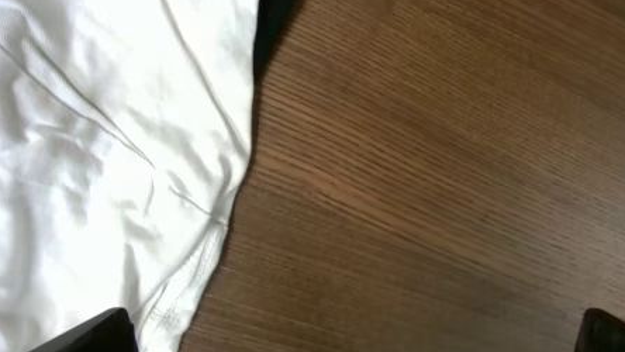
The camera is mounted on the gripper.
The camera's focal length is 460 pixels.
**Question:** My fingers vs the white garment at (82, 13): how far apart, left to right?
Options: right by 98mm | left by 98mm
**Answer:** left by 98mm

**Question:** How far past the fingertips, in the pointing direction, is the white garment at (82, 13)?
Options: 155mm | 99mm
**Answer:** 99mm

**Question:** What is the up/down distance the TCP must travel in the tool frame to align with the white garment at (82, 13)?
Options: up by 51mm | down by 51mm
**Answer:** up by 51mm

